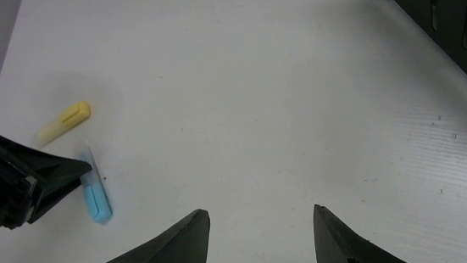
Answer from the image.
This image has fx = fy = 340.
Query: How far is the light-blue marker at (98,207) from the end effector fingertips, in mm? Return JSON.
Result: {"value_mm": 323}
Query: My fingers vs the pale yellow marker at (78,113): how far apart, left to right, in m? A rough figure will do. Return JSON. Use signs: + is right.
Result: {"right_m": -0.26}
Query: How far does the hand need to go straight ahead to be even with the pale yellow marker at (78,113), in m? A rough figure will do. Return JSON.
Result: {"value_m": 0.27}
